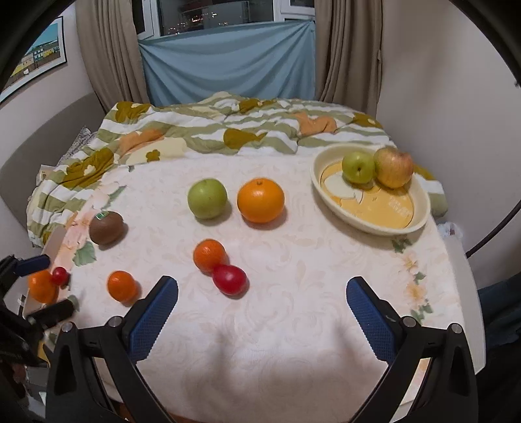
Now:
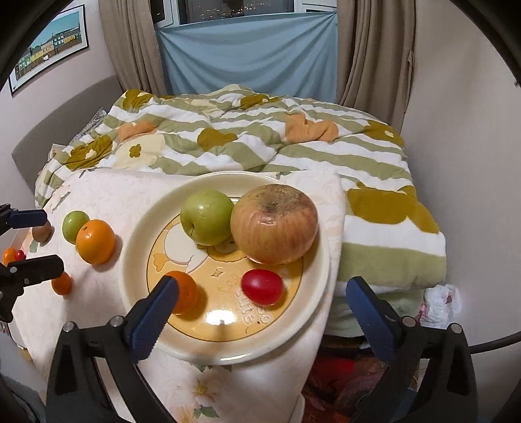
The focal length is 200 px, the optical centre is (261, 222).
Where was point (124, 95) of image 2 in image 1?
[115, 108]
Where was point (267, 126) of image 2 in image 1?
[285, 123]
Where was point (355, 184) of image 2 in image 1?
hidden
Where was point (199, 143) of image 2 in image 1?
[226, 142]
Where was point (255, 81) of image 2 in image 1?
[239, 88]
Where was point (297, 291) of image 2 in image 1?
[411, 198]
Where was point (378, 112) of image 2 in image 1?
[353, 104]
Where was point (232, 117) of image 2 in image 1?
[237, 120]
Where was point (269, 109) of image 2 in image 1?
[269, 110]
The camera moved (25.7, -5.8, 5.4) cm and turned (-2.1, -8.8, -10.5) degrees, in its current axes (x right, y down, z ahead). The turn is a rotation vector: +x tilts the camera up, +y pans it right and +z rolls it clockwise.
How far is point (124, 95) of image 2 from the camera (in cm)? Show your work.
In image 1: (115, 108)
Lens distortion: too large to triangulate
Estimated depth ≈ 83.7 cm
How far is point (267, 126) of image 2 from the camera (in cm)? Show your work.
In image 1: (285, 123)
Lens distortion: too large to triangulate
Estimated depth ≈ 64.1 cm
